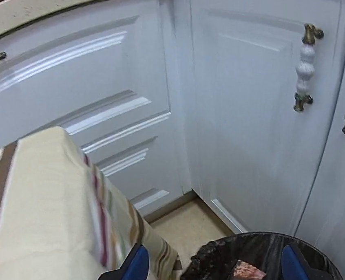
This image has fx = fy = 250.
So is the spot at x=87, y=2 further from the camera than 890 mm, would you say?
no
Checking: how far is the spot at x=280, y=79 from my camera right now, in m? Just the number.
0.343
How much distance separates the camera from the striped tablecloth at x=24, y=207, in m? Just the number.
0.205
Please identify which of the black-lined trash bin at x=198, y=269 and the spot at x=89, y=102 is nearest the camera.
black-lined trash bin at x=198, y=269
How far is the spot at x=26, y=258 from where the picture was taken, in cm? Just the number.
15.7
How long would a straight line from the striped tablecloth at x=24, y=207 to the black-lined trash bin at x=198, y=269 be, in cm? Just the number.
28.5
